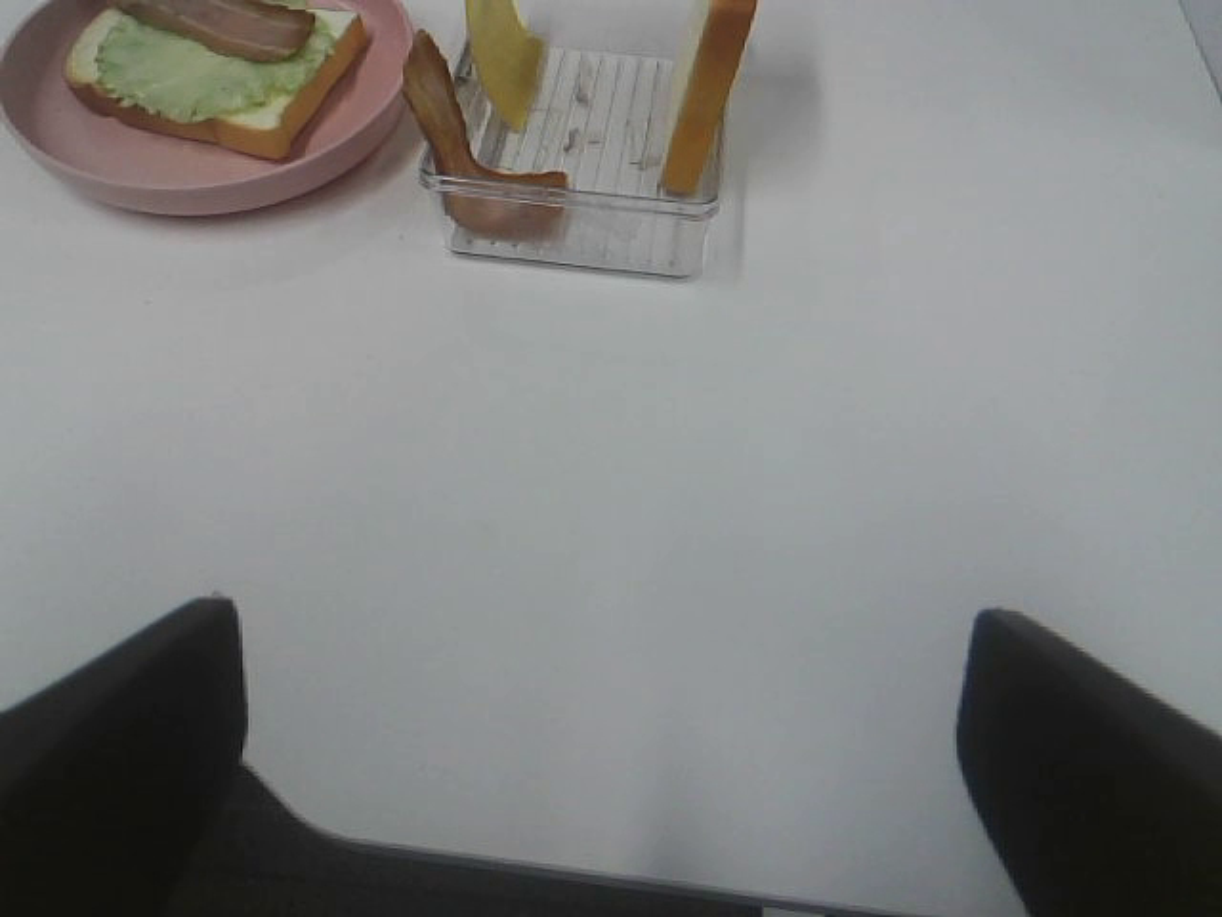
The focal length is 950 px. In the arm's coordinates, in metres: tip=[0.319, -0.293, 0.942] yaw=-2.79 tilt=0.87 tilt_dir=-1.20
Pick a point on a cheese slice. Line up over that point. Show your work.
Cheese slice: pixel (506, 52)
Where the gripper would land: (612, 846)
Error right in the picture ≈ -0.051 m
Error up in the picture ≈ 0.383 m
Picture right, in the arm's axes = (cos(yaw), sin(yaw)) = (cos(-2.79), sin(-2.79)) = (-0.939, -0.344)
Picture up, in the arm's axes = (-sin(yaw), cos(yaw)) = (0.344, -0.939)
Move = error right · picture right + error up · picture up = -0.051 · (-0.939, -0.344) + 0.383 · (0.344, -0.939) = (0.180, -0.342) m
Target = tip + move = (0.319, -0.293) + (0.180, -0.342) = (0.499, -0.635) m
Length of the move = √(0.180² + (-0.342)²) = 0.386 m
Lined up already (within 0.02 m)? 0.386 ≥ 0.02, so no
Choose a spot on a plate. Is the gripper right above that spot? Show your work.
Plate: pixel (134, 170)
Where the gripper would land: (612, 846)
Error right in the picture ≈ -0.230 m
Error up in the picture ≈ 0.308 m
Picture right, in the arm's axes = (cos(yaw), sin(yaw)) = (cos(-2.79), sin(-2.79)) = (-0.939, -0.344)
Picture up, in the arm's axes = (-sin(yaw), cos(yaw)) = (0.344, -0.939)
Move = error right · picture right + error up · picture up = -0.230 · (-0.939, -0.344) + 0.308 · (0.344, -0.939) = (0.322, -0.210) m
Target = tip + move = (0.319, -0.293) + (0.322, -0.210) = (0.641, -0.503) m
Length of the move = √(0.322² + (-0.210)²) = 0.384 m
Lined up (within 0.02 m)? 0.384 ≥ 0.02, so no
